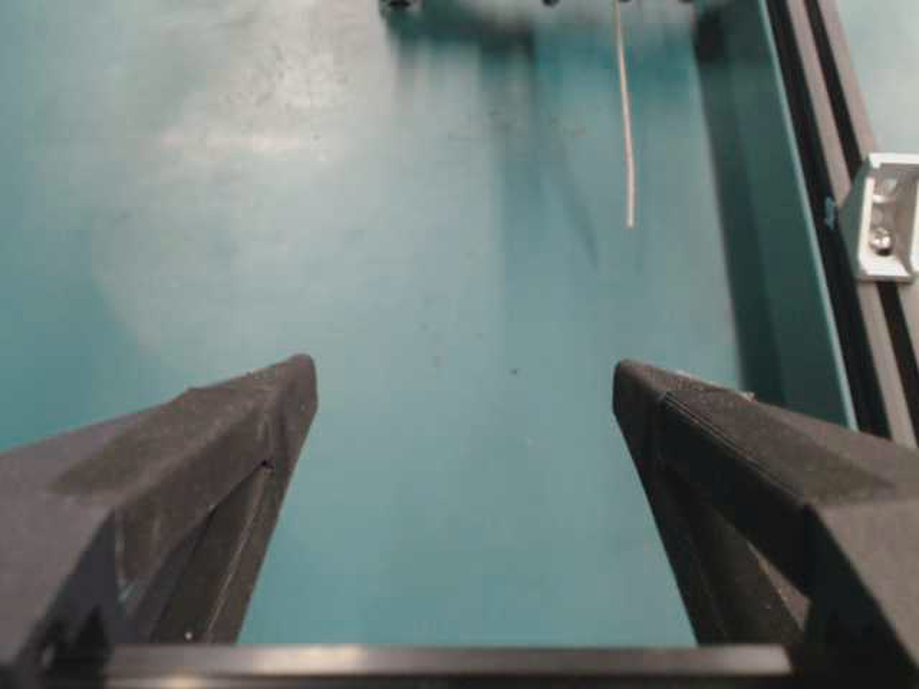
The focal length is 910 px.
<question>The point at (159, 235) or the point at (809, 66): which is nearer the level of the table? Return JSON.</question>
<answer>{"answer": "point at (159, 235)"}</answer>
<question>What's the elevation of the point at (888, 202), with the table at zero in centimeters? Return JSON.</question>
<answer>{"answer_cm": 4.5}</answer>
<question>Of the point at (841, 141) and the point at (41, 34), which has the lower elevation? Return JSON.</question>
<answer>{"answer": "point at (41, 34)"}</answer>
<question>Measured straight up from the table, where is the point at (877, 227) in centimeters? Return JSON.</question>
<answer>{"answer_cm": 4.0}</answer>
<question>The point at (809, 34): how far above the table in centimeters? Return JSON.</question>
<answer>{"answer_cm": 3.1}</answer>
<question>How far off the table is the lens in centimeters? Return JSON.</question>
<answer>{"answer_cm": 25.4}</answer>
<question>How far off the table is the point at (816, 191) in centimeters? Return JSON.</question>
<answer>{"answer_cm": 2.4}</answer>
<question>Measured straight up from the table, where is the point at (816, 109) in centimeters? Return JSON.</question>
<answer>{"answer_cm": 3.2}</answer>
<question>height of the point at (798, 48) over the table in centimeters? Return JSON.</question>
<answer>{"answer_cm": 3.0}</answer>
